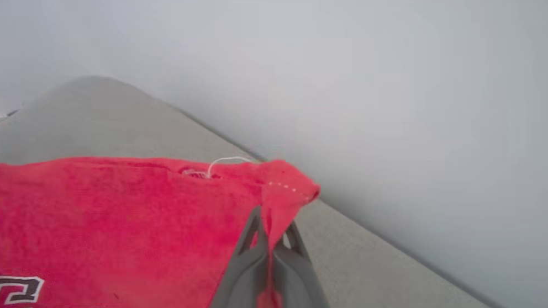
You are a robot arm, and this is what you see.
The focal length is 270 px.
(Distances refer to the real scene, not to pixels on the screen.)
est. distance pixel (236, 40) to pixel (368, 146) = 23 centimeters
pixel (368, 146) camera distance = 38 centimeters
pixel (388, 261) vs pixel (236, 40) farther = pixel (236, 40)
lens-to-pixel (518, 185) distance = 30 centimeters
